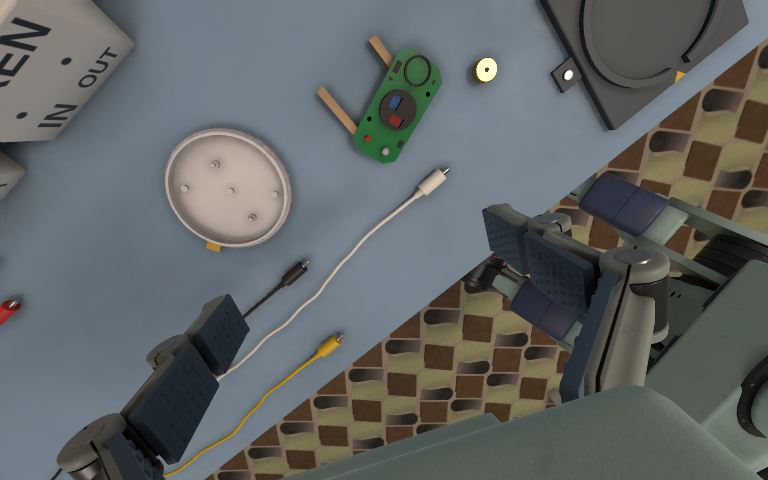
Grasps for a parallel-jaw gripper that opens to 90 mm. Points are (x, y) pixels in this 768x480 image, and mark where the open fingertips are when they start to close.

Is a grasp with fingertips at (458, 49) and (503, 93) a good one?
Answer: Yes

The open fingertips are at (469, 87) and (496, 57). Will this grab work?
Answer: Yes

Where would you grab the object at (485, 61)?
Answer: [[475, 48], [486, 94]]

